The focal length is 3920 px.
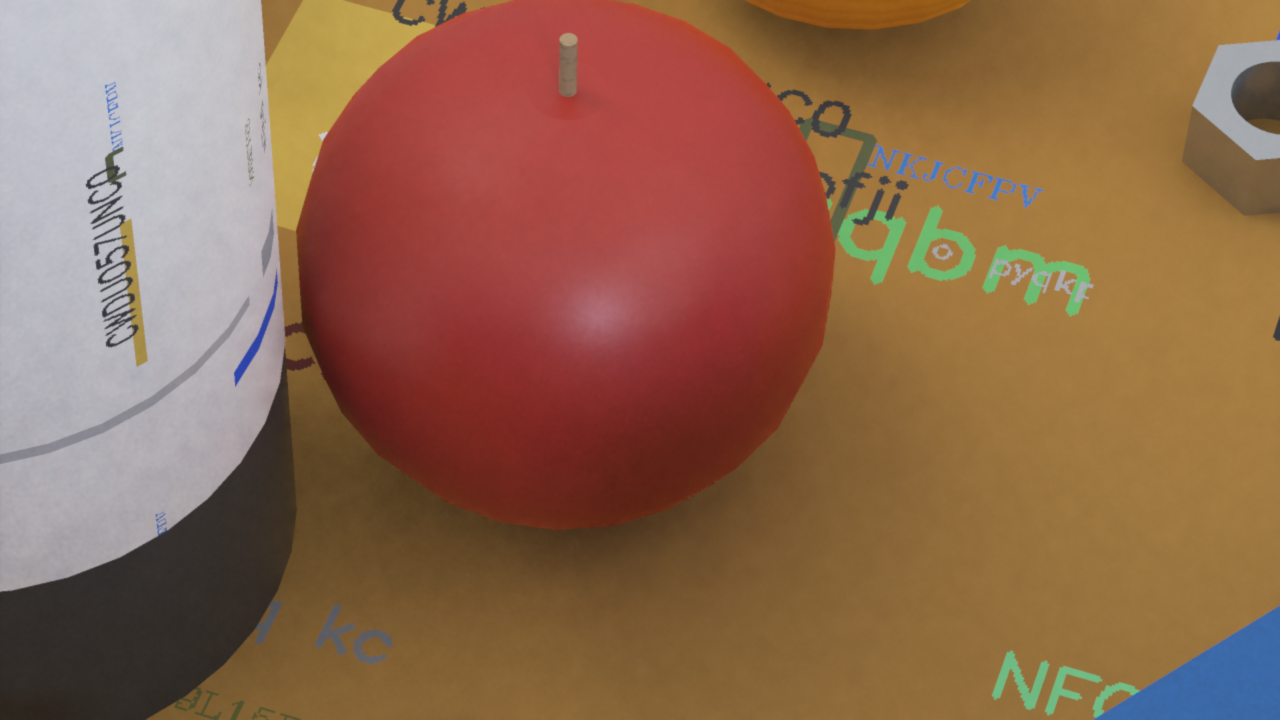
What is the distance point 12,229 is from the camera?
0.48m

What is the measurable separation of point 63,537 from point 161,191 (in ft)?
0.20

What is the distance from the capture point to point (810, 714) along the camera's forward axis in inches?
22.52

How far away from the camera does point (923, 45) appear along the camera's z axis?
2.163 feet

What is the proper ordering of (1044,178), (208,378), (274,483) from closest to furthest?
(208,378) → (274,483) → (1044,178)

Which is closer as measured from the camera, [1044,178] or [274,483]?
[274,483]

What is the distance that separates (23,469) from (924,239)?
0.576 ft

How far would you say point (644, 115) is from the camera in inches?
21.61

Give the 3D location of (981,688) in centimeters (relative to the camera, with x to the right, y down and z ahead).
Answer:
(5.0, 4.8, 57.6)

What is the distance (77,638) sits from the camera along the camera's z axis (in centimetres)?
54.6

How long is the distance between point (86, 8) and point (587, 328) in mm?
106

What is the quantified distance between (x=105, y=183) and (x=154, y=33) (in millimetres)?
22

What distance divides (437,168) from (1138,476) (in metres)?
0.13

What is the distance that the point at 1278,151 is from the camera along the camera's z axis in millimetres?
627

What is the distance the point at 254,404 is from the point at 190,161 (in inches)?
2.37

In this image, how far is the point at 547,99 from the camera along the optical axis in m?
0.55

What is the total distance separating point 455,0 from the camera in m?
0.66

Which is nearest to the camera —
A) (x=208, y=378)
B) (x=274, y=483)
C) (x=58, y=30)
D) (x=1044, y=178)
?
(x=58, y=30)

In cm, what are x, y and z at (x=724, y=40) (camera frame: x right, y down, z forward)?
(1.4, -5.4, 65.9)

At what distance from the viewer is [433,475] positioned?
0.56 m

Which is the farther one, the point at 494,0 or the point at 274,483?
the point at 494,0

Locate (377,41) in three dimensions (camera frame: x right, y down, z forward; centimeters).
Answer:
(-4.4, -5.3, 65.7)
